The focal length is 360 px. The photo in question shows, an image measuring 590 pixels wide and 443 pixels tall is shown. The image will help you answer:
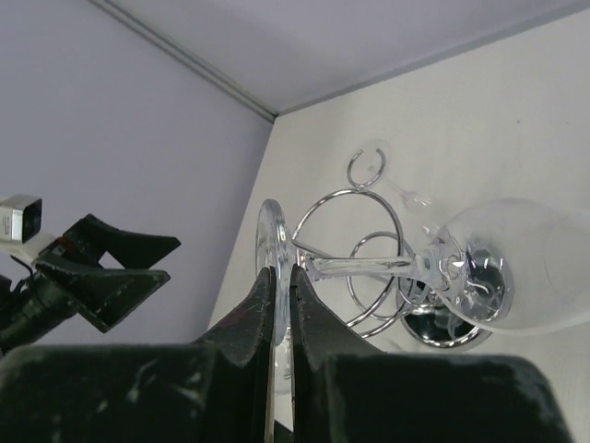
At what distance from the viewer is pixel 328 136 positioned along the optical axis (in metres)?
0.83

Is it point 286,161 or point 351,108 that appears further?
point 286,161

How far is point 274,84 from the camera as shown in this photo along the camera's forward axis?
0.95m

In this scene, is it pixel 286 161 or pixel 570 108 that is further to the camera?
pixel 286 161

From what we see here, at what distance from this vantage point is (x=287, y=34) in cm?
76.4

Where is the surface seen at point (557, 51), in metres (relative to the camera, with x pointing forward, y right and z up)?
(0.506, 0.371, 0.245)

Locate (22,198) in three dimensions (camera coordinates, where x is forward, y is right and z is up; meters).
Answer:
(0.378, -0.288, 0.027)

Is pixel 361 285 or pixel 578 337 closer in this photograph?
pixel 578 337

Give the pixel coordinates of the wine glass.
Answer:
(499, 268)

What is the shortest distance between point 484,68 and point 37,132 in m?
0.86

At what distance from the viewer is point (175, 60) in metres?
0.92

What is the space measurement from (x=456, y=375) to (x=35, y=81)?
950 millimetres

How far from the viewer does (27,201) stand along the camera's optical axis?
1.222ft

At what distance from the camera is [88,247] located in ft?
1.43

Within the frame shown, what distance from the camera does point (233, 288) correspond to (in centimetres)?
89.5

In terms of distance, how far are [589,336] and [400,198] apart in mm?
318

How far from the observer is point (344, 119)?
813mm

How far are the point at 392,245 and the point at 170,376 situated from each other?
588 mm
